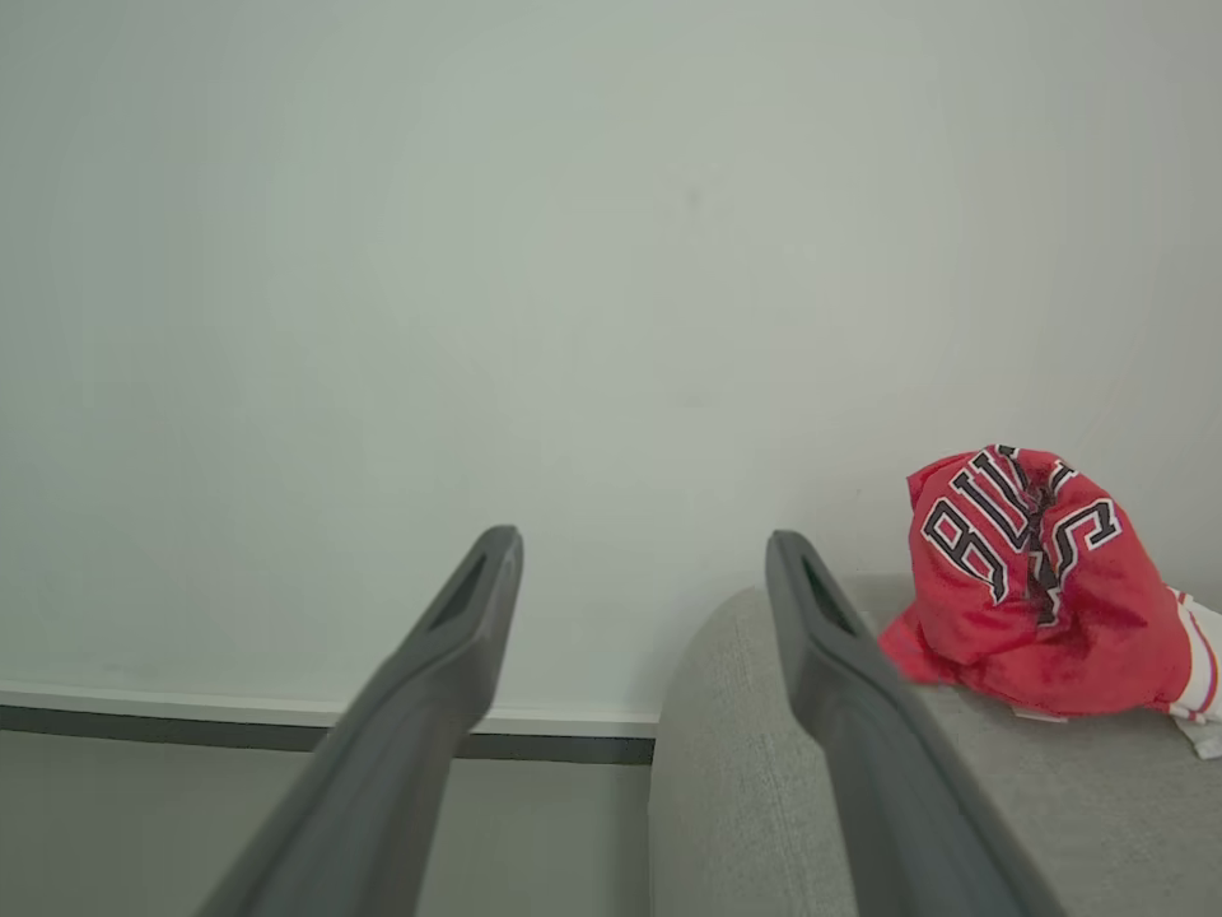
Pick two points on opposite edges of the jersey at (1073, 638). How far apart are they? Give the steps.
Physical size ≈ 12.1 cm
Edges: (1054, 721), (1108, 493)
Apparent size = √((1108 - 1054)² + (721 - 493)²) = 234 px
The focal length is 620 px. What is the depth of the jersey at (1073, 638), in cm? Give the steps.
Depth = focal length · physical size / apparent size = 620 · 12.1 / 234 = 32.1 cm
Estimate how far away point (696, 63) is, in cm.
44.2
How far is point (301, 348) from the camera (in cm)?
52.0
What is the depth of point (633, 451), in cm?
57.0
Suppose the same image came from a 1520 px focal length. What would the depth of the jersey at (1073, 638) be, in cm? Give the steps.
Depth = focal length · physical size / apparent size = 1520 · 12.1 / 234 = 78.6 cm
